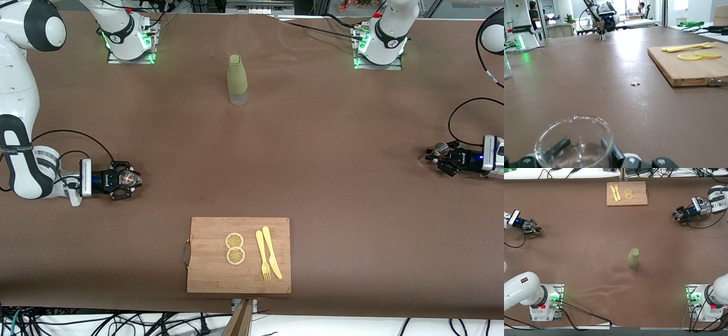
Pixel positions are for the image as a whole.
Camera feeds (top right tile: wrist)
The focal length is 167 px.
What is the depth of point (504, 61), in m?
0.497
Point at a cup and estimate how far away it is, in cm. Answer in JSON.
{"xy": [574, 146], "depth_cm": 14.7}
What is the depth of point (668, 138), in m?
0.191
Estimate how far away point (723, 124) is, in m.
0.202
